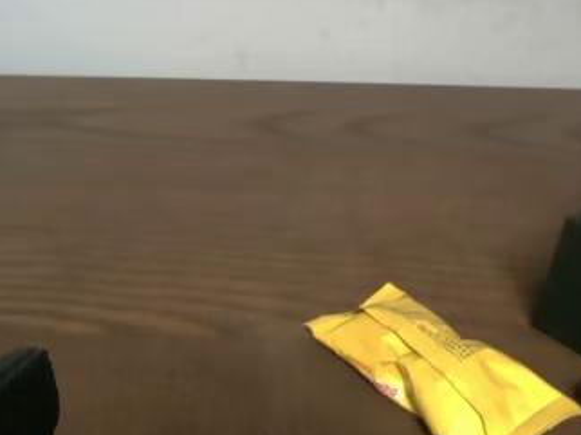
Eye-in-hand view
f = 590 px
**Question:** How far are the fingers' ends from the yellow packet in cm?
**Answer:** 18.7

